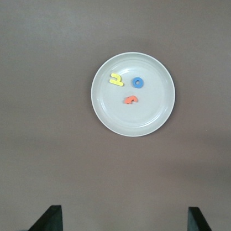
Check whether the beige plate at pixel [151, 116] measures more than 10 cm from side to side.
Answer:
yes
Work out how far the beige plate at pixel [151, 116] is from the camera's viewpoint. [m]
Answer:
0.540
